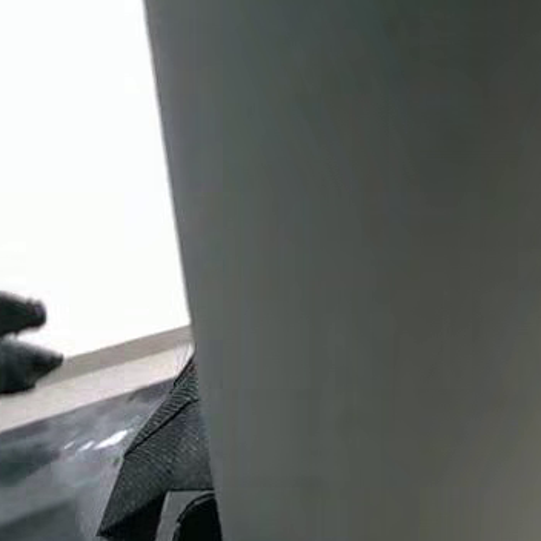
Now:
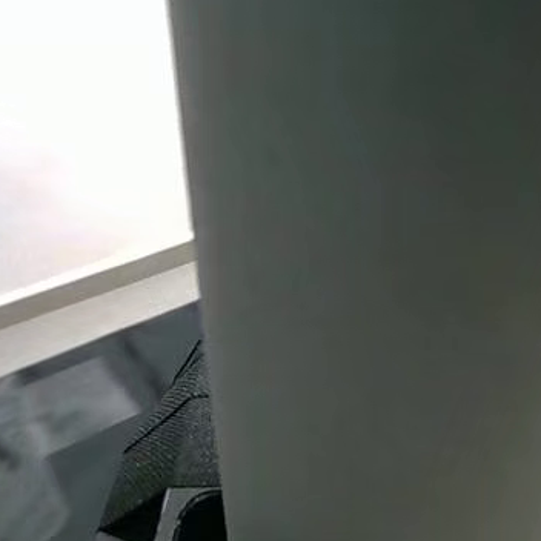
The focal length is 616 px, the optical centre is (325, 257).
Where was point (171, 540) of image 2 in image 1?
on the gripper
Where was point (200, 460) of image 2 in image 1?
on the gripper
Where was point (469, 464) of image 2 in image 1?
out of view
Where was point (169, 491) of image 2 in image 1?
on the gripper
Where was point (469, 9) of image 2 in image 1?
out of view
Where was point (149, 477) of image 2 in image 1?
on the gripper
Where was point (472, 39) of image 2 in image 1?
out of view
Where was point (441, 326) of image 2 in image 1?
out of view
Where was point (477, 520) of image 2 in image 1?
out of view
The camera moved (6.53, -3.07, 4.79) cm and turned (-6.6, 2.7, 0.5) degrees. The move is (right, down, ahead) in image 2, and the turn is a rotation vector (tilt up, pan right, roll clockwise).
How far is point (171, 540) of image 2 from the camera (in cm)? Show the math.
Match in image 1: it moves with the camera, so can't triangulate
Depth by eye ≈ 6.0 cm
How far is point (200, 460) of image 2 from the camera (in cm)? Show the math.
Match in image 1: it moves with the camera, so can't triangulate
Depth by eye ≈ 6.7 cm
